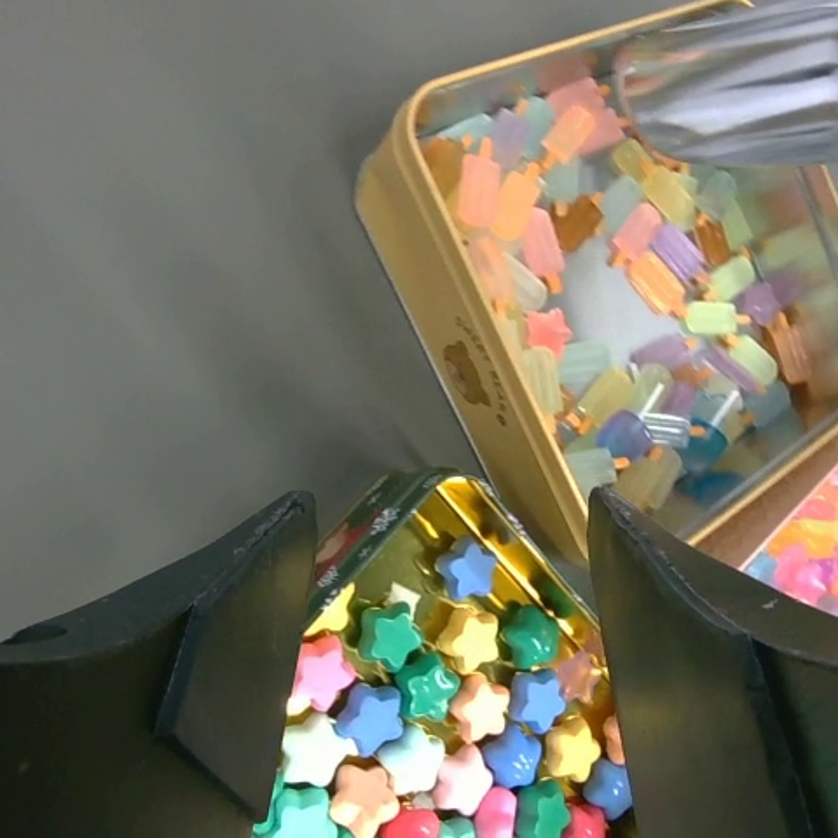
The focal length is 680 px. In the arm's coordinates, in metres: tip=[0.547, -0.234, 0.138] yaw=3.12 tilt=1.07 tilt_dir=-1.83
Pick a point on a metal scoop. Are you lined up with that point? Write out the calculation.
Metal scoop: pixel (791, 82)
Spot straight below the gripper: (356, 513)
Error right in the image ≈ 0.133 m
Error up in the image ≈ 0.147 m
Image right, in the arm's axes = (cos(yaw), sin(yaw)) = (cos(3.12), sin(3.12)) = (-1.000, 0.022)
Image up, in the arm's axes = (-sin(yaw), cos(yaw)) = (-0.022, -1.000)
Move = error right × image right + error up × image up = 0.133 × (-1.000, 0.022) + 0.147 × (-0.022, -1.000) = (-0.136, -0.144) m
Goal = tip + move = (0.547, -0.234) + (-0.136, -0.144) = (0.411, -0.378) m
Length of the move = √((-0.136)² + (-0.144)²) = 0.198 m
Lined up (within 0.02 m)? 0.198 ≥ 0.02, so no
